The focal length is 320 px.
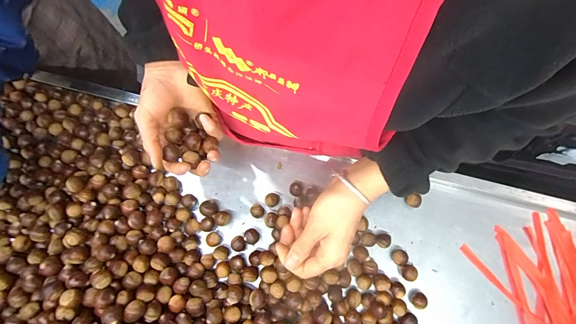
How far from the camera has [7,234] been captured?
46.3 cm

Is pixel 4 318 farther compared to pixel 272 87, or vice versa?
pixel 4 318

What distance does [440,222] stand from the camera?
0.48 m

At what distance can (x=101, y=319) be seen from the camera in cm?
39.2

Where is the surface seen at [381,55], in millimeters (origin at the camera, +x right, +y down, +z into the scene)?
(56, -63, 185)

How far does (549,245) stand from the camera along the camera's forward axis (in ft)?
1.54

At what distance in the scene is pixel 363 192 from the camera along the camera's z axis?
341 mm

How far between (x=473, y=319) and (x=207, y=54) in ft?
1.64

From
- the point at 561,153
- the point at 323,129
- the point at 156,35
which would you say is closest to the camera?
the point at 323,129

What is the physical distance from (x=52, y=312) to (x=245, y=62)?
40.6 cm

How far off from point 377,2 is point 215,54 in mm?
133

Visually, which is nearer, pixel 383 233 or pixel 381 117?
pixel 381 117

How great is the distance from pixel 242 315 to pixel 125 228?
206 mm

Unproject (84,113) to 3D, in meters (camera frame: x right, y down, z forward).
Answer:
(-0.321, -0.076, 0.515)

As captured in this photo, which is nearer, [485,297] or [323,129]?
[323,129]

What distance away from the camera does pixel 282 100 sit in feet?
0.83

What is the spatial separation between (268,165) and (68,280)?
300mm

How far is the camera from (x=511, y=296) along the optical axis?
45.5cm

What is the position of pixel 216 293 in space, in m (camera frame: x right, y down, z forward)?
(-0.101, 0.187, 0.454)

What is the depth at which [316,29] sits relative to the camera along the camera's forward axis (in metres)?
0.18

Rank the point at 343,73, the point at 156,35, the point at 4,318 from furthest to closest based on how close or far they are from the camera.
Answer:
1. the point at 4,318
2. the point at 156,35
3. the point at 343,73

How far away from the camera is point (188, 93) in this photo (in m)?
0.41

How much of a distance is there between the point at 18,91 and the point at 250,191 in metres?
0.40
